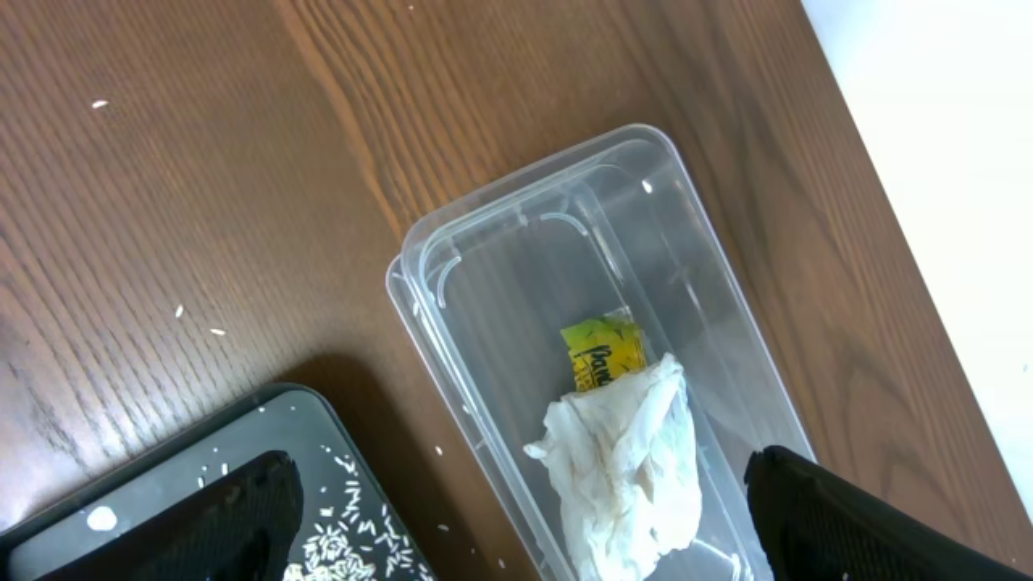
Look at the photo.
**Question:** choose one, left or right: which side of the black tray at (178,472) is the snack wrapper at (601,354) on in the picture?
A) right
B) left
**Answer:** A) right

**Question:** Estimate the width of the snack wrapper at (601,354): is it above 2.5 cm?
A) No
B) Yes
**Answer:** B) Yes

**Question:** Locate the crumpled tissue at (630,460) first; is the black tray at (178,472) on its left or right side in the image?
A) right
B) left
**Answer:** B) left

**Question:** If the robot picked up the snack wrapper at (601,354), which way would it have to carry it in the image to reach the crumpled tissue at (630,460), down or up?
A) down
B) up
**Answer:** A) down

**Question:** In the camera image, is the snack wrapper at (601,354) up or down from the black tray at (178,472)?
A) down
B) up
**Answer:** B) up

